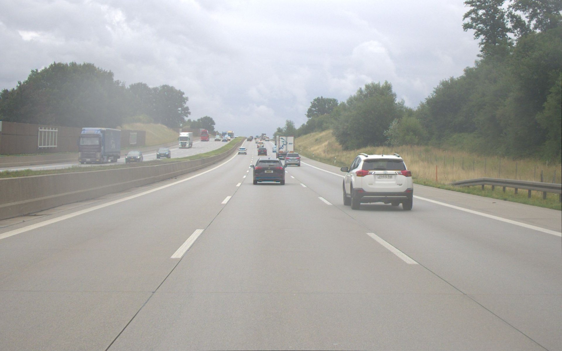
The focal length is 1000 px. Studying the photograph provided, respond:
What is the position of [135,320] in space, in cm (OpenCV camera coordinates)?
(-134, 137, 929)

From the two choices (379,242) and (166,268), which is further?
(379,242)

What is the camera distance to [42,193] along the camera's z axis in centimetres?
2740

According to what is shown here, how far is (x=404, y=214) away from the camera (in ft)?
88.4

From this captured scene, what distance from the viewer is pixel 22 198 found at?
25478 mm

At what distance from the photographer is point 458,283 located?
12272mm

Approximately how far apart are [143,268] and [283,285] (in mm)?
2477

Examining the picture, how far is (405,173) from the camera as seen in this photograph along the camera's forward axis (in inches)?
1091

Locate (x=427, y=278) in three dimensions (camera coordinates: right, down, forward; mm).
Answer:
(1912, 1364, 12893)

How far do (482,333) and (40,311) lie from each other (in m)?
4.24

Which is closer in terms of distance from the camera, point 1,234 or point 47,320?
point 47,320

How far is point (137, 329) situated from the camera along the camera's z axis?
8.80 m

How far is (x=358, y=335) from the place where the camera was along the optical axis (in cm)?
874

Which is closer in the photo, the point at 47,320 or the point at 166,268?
the point at 47,320

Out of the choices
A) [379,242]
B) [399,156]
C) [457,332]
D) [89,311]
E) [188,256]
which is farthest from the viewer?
[399,156]

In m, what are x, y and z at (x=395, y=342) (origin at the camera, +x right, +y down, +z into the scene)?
(0.98, 1.42, 8.43)

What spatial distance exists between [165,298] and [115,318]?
146 centimetres

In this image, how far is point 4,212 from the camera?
77.0 feet

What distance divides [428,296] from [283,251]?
5.26 m

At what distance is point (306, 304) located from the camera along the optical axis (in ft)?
34.4

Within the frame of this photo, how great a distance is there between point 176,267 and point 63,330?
509 cm

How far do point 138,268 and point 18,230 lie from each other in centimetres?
720

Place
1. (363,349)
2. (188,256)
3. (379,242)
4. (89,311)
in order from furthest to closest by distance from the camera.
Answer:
1. (379,242)
2. (188,256)
3. (89,311)
4. (363,349)
